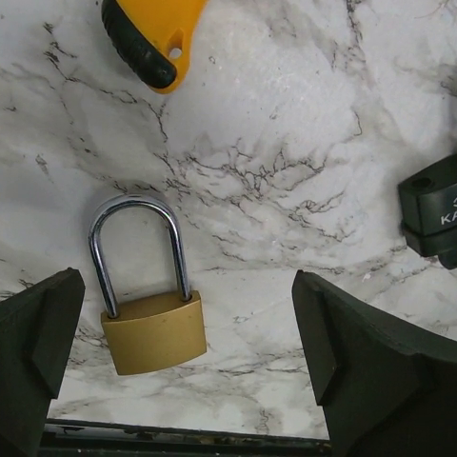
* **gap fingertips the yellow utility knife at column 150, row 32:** 9 centimetres.
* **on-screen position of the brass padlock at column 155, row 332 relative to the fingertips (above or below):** Below.
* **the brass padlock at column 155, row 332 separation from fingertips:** 8 centimetres.
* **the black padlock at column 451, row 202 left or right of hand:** Right.
